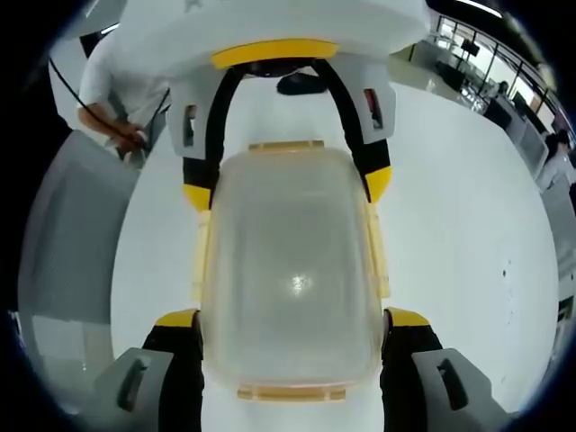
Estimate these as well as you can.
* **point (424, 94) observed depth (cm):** 34.5
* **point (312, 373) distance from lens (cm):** 9.7
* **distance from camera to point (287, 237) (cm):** 13.4
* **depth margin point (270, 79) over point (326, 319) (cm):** 23.7
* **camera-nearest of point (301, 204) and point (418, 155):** point (301, 204)
